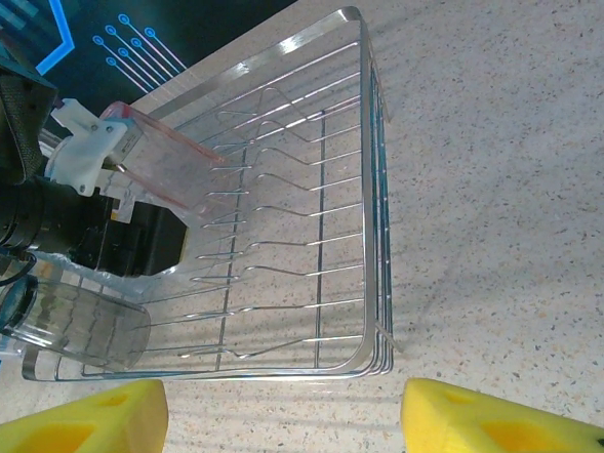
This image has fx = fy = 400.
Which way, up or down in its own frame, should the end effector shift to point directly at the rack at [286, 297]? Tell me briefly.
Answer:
You'd move down.
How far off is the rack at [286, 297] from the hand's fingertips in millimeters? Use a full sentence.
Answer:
The Euclidean distance from the gripper fingertips to the rack is 310 mm.
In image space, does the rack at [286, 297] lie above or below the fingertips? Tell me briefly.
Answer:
In the image, the rack at [286, 297] is above the fingertips.
